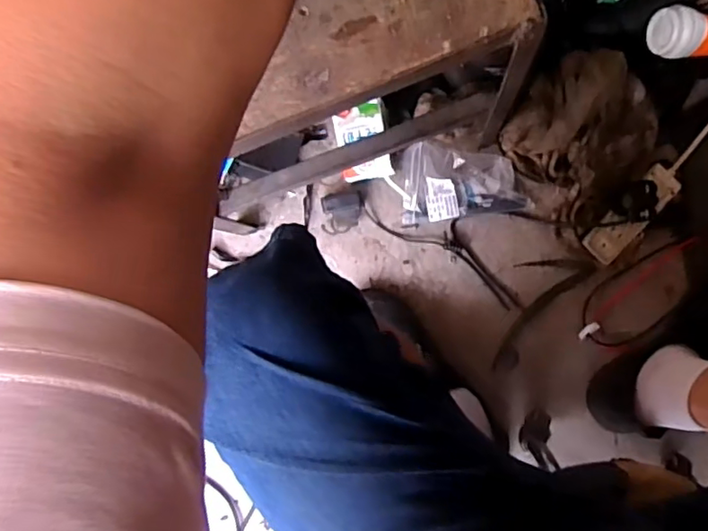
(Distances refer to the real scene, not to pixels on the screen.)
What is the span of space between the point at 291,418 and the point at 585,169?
1.789ft

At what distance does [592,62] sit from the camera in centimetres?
69.7

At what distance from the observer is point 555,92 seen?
2.347ft

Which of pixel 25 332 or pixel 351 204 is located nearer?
pixel 25 332

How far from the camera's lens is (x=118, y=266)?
13.8 cm

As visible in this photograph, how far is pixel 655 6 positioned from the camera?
28.35 inches

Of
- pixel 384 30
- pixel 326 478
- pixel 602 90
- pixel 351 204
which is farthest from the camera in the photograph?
pixel 351 204

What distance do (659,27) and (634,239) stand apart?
264 millimetres

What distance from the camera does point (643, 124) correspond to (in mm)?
741

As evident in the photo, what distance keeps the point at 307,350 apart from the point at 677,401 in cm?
49.5

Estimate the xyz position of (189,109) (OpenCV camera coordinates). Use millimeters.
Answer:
(-43, -41, 157)

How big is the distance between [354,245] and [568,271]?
0.288 m

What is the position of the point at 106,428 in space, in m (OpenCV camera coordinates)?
(-0.049, 0.033, 0.120)

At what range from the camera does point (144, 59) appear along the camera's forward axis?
0.460 feet

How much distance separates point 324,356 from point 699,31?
0.605 m

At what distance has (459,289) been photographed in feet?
2.614

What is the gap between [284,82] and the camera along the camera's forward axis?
0.445 metres

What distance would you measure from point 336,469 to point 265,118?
0.836 ft

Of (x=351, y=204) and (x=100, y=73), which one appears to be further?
(x=351, y=204)

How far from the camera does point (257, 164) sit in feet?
2.590

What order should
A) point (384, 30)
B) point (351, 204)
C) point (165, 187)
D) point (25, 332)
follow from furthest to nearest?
point (351, 204), point (384, 30), point (165, 187), point (25, 332)

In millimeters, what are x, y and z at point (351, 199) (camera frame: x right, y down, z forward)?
(-3, -87, 785)
